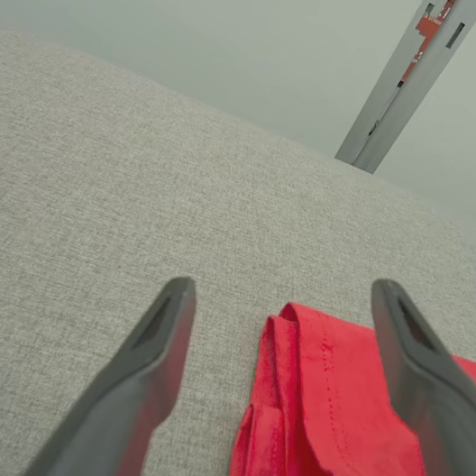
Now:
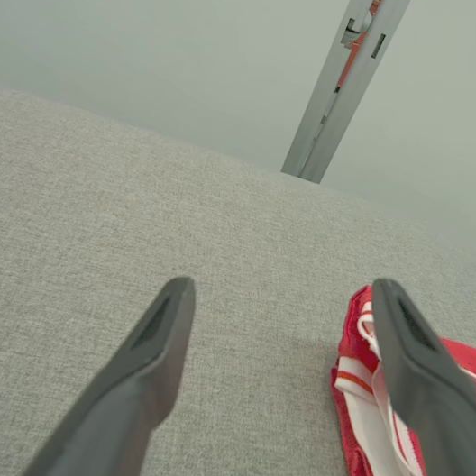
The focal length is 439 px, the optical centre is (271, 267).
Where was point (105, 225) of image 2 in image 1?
[181, 212]
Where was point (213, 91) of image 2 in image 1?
[275, 69]
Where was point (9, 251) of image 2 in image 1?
[85, 234]
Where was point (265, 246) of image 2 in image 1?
[344, 248]
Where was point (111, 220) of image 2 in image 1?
[188, 206]
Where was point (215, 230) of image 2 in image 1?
[293, 226]
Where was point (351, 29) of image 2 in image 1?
[429, 14]
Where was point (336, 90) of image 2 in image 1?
[404, 79]
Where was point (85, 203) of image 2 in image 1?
[160, 185]
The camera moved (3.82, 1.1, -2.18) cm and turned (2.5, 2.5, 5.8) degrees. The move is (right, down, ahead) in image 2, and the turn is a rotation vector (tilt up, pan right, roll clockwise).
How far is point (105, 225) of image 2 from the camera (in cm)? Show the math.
Match in image 1: (181, 212)
Lens distortion: small
Without the rotation = (181, 212) rotated by (-2.5, -2.5, -5.8) degrees = (157, 241)
Shift in x = 157 - 105 = 52 px
Pixels from centre = 157 - 271 = -114 px
Depth = (focal length * move right - pixels from centre * move ahead) / shift = (439 * 3.82 - (-114) * (-2.18)) / 52 = (1676.98 - 248.52) / 52 = 1428.46 / 52 = 27.5 cm
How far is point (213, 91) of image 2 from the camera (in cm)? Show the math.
Match in image 1: (275, 69)
Lens distortion: small
Without the rotation = (275, 69) rotated by (-2.5, -2.5, -5.8) degrees = (237, 93)
Shift in x = 237 - 213 = 24 px
Pixels from centre = 237 - 271 = -34 px
Depth = (focal length * move right - pixels from centre * move ahead) / shift = (439 * 3.82 - (-34) * (-2.18)) / 24 = (1676.98 - 74.12) / 24 = 1602.86 / 24 = 66.8 cm
